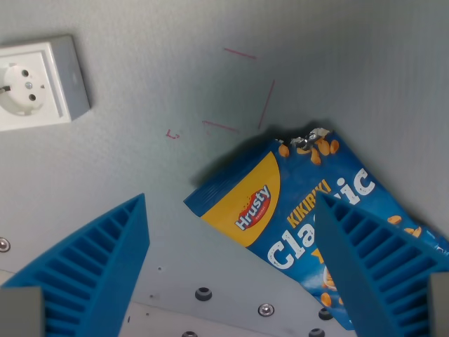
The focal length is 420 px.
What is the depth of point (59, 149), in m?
0.394
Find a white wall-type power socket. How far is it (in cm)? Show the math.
Pixel: (43, 91)
Edge pixels: (32, 43), (45, 124)
Size in pixels = sqrt((45 - 32)**2 + (124 - 43)**2) = 82 px
Physical size ~ 6.2 cm
Depth = focal length * physical size / size in pixels = 420 * 6.2 / 82 = 31.8 cm
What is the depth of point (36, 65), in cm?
32.2
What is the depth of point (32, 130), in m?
0.386
